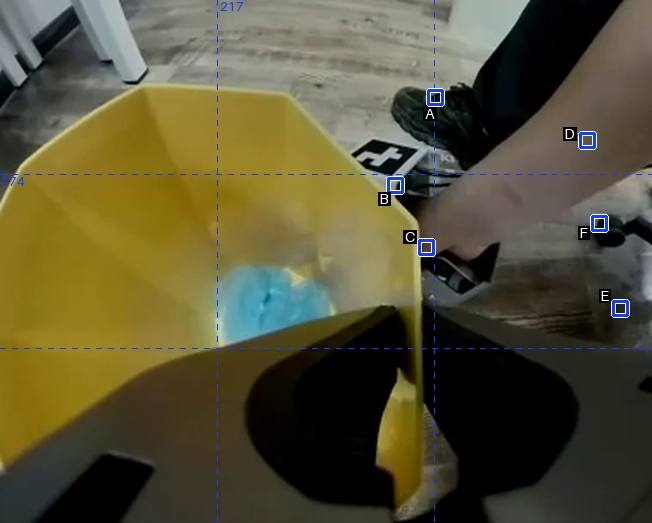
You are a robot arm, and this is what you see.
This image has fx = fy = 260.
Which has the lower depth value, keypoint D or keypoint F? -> Keypoint D.
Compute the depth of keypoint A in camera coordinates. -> ~14.6 in.
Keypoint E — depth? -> ~12.8 in.
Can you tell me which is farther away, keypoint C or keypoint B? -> Keypoint C.
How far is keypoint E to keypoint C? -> ~20.0 in.
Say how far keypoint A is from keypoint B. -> ~13.2 in.
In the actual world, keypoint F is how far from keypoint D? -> ~18.4 in.
